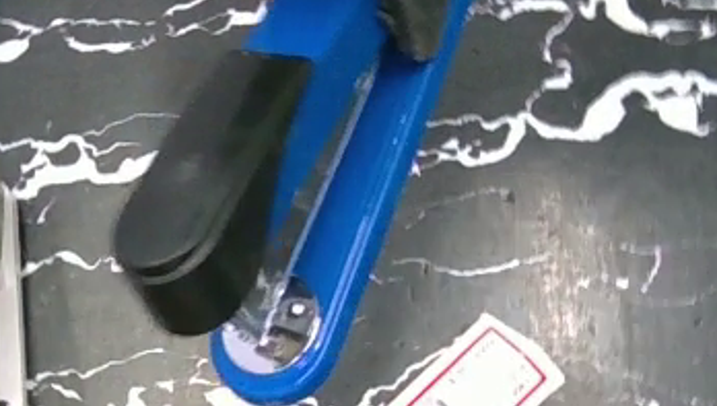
distance from camera to the point at (487, 386) (millimetres)	290
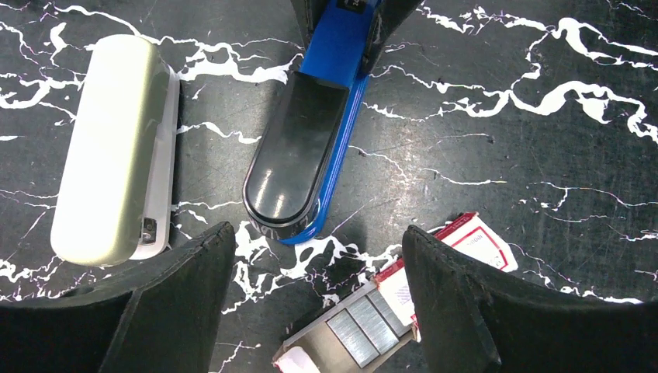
distance from camera to the point at (636, 228) (millimetres)	203
